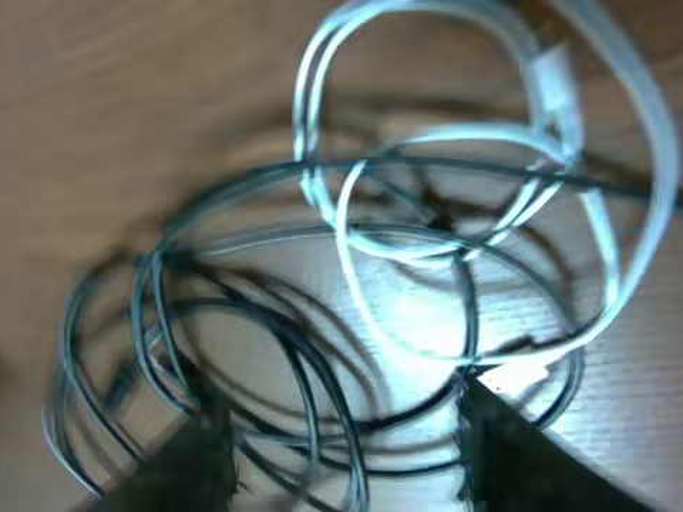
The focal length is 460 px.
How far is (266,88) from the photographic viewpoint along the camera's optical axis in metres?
0.178

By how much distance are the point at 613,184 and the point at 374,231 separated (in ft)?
0.281

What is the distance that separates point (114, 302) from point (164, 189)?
74mm

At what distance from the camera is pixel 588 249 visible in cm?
16.8

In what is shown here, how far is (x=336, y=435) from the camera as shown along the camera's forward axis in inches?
9.05

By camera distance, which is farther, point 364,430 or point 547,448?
point 364,430

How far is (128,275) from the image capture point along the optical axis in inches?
9.06

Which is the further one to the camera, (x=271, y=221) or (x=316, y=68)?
(x=271, y=221)

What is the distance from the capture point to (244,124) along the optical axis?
0.610 ft

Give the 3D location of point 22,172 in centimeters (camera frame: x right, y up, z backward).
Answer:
(-15.9, 4.2, -22.5)

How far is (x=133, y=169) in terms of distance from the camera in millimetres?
207

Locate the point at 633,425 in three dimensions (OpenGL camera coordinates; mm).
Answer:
(118, -69, -188)

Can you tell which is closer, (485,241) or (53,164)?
(485,241)

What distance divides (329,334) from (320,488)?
0.096 metres

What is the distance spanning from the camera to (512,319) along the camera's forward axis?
0.607ft

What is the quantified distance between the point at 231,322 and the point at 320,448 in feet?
0.262

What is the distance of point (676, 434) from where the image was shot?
7.25 inches

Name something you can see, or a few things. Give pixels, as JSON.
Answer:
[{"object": "white cable", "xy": [662, 179]}, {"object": "black cables", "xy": [168, 327]}]
